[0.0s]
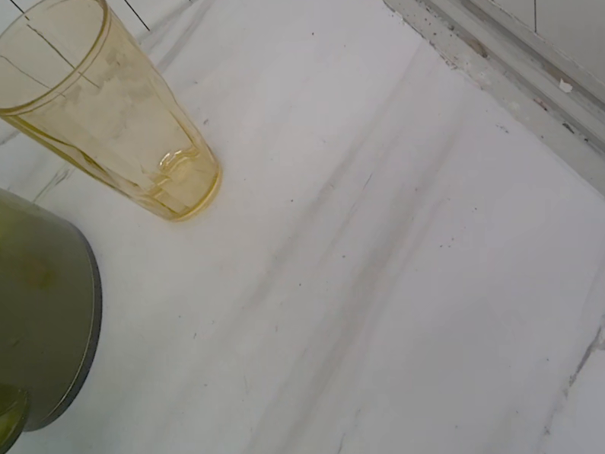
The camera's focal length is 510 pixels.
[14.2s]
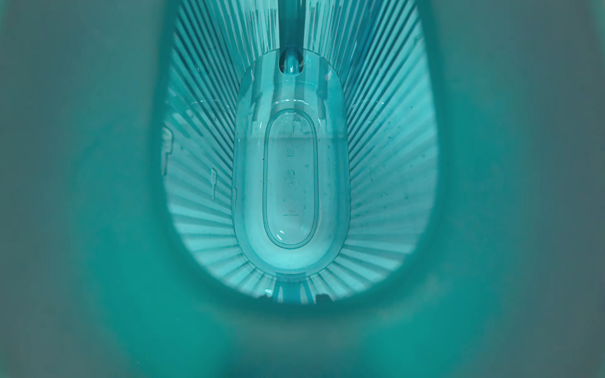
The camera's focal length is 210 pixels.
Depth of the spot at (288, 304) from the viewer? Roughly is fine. 9 cm
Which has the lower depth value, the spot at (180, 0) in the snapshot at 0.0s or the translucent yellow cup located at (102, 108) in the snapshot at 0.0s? the translucent yellow cup located at (102, 108) in the snapshot at 0.0s
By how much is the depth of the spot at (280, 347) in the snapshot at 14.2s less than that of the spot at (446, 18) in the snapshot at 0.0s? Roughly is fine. 35 cm
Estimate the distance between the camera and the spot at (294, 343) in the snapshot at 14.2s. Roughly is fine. 7 cm
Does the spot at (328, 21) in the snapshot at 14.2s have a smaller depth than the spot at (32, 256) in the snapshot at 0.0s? yes
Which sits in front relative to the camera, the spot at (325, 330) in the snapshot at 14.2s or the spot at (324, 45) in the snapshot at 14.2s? the spot at (325, 330) in the snapshot at 14.2s
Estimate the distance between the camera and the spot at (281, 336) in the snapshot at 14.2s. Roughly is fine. 7 cm
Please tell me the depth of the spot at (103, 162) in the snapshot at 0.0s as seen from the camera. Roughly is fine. 32 cm
